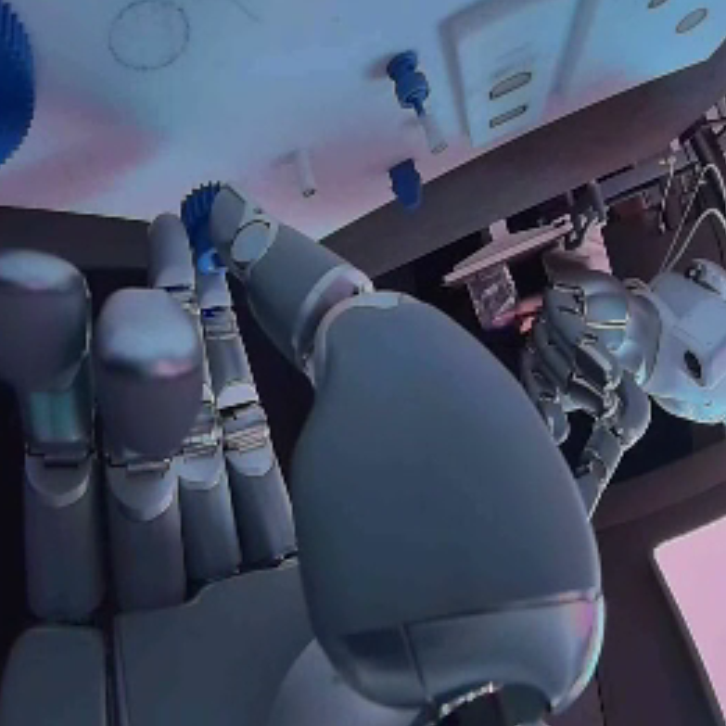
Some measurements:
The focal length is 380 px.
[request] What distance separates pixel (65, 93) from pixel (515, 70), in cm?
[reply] About 19 cm
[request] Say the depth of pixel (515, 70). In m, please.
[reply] About 0.16 m
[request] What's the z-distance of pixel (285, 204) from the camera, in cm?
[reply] About 23 cm
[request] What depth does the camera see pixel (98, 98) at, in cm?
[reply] About 8 cm
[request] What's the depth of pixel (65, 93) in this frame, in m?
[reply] About 0.07 m
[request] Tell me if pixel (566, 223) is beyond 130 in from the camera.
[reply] No
